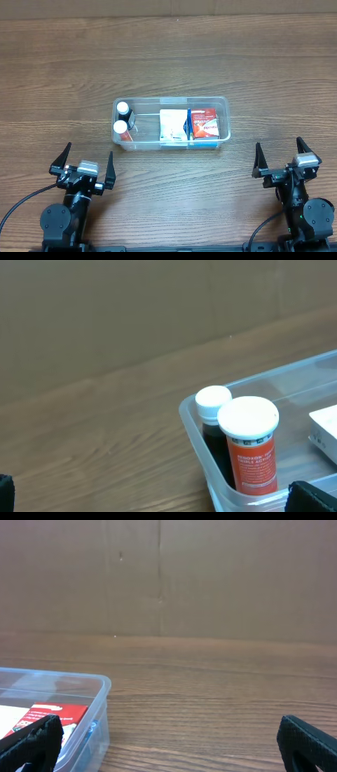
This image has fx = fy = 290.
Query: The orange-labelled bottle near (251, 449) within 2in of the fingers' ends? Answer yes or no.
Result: no
